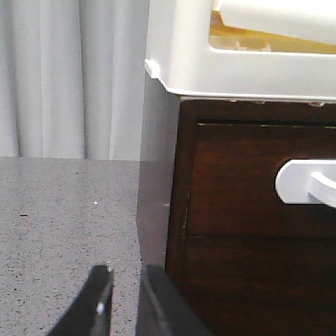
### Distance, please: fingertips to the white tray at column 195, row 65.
17.9 cm.

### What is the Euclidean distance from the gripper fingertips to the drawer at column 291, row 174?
19.1 cm.

